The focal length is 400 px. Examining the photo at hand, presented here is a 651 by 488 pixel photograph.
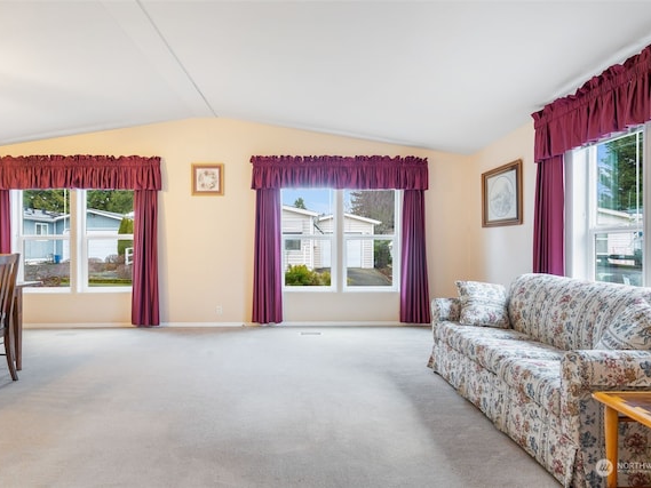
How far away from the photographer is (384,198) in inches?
217

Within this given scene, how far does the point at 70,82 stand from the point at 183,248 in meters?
2.28

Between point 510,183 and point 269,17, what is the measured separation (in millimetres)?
3051

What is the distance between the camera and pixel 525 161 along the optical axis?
410 centimetres

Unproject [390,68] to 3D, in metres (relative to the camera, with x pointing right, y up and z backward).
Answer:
(0.53, 1.44, -3.24)

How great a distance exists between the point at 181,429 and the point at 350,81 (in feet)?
10.0

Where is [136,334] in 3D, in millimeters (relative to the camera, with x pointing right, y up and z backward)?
(-2299, -1100, -4746)

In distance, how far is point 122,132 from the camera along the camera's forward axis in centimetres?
520

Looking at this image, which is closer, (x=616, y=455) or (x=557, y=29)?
(x=616, y=455)

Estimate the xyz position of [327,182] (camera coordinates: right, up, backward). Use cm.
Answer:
(3, 81, -521)

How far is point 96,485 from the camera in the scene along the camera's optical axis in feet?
5.87

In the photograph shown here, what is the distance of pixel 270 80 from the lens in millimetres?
3758

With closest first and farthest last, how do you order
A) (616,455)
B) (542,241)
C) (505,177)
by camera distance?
(616,455) < (542,241) < (505,177)

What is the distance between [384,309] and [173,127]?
12.3 ft

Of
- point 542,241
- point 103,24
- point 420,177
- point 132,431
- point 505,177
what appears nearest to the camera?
point 132,431

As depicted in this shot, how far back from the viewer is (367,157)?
5.26 m

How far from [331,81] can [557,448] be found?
10.4ft

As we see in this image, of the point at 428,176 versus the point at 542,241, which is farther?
the point at 428,176

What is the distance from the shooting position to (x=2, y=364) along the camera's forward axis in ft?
11.7

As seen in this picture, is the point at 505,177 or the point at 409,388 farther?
the point at 505,177

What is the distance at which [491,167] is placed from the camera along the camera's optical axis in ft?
15.8

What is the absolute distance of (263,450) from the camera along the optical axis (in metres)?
2.10

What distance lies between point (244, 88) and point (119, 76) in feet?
3.82
